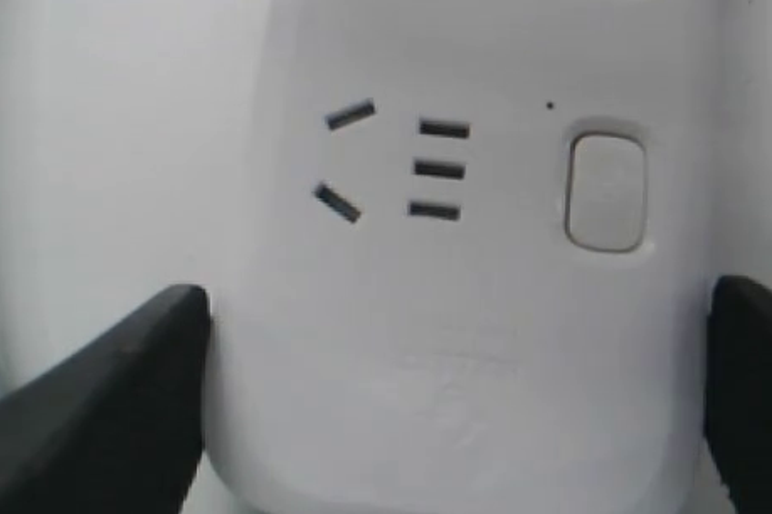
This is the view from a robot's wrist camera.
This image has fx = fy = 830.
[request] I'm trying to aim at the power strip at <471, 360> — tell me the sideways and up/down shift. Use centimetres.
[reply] right: 0.1 cm / up: 0.5 cm
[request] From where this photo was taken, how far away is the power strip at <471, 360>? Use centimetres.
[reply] 11.5 cm
